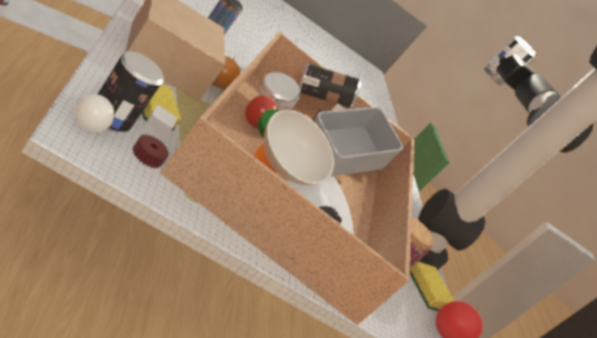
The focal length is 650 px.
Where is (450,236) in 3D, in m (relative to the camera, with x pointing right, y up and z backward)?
(0.302, -0.137, -1.340)

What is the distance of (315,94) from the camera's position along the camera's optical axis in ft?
4.587

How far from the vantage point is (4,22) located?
2415mm

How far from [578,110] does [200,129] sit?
681mm

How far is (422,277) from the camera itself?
1.279 meters

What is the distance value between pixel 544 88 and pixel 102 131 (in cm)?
100.8

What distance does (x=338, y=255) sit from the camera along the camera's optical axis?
3.296 feet

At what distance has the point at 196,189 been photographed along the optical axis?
100.1 centimetres

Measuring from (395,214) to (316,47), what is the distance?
35.93 inches

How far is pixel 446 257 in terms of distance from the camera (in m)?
1.388

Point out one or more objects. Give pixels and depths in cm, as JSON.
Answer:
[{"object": "can", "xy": [329, 85], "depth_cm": 138.2}, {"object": "bin", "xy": [358, 138], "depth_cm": 129.5}, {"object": "bowl", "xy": [298, 149], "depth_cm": 115.5}, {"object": "sponge", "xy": [430, 286], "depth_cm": 126.2}]

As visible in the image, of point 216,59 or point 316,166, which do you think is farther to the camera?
point 216,59

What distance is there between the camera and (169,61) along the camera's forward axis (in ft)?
3.961

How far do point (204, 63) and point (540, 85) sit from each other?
0.772 meters

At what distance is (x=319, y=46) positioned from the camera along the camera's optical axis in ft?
6.752

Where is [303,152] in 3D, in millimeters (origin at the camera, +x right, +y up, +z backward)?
(8, 30, -1156)
